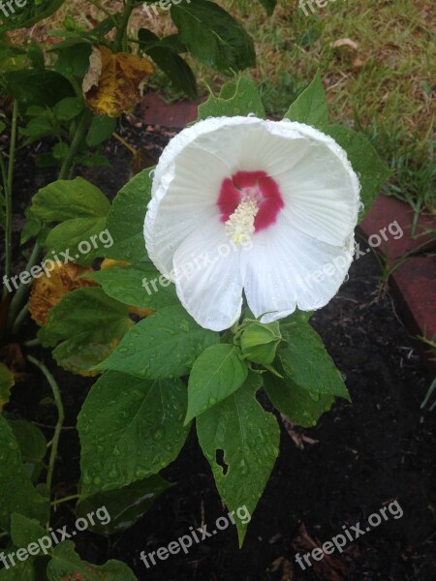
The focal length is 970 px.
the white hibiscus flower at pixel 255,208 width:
18.9 cm.
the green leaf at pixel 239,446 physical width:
6.7 cm.
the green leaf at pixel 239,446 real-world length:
14.9 cm.
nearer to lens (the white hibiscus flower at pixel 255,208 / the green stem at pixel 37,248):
The white hibiscus flower.
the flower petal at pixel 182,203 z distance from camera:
83.0 cm.
